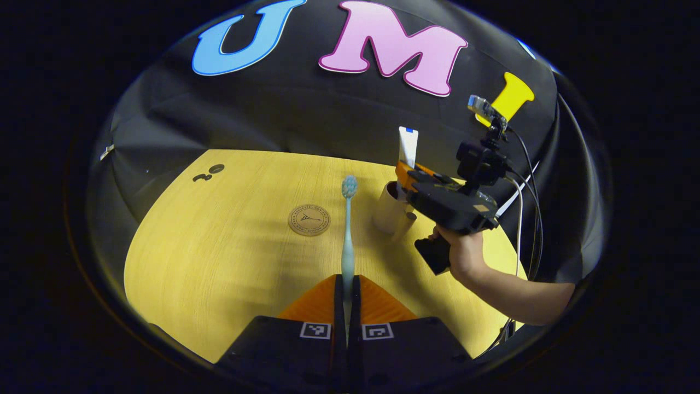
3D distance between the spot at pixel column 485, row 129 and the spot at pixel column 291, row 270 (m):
0.73
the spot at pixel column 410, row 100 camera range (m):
0.39
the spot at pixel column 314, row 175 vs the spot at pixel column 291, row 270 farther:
spot at pixel column 314, row 175
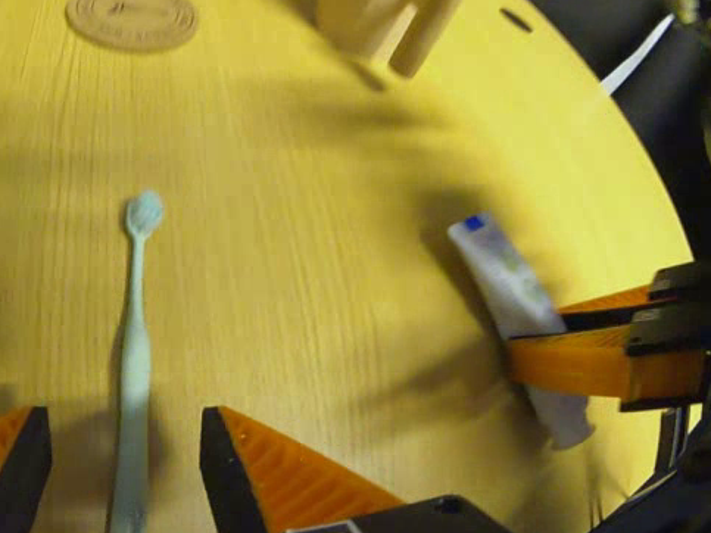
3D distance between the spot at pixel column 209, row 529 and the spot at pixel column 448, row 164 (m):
0.27
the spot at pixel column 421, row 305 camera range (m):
0.24
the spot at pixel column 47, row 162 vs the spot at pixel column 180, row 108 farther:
spot at pixel column 180, row 108
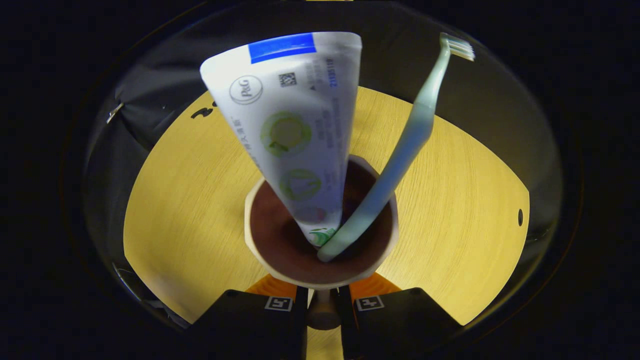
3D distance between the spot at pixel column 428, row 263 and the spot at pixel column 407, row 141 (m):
0.20
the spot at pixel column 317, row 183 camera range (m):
0.06
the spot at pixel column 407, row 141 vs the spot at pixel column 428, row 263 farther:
spot at pixel column 428, row 263
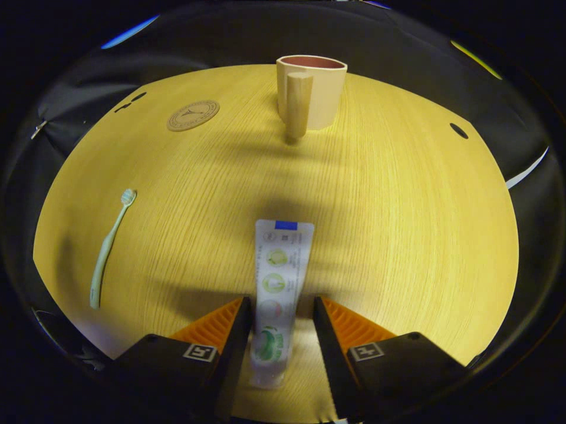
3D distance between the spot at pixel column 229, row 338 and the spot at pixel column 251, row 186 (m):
0.15
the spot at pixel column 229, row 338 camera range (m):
0.08
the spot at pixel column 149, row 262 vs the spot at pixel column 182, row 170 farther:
spot at pixel column 182, row 170
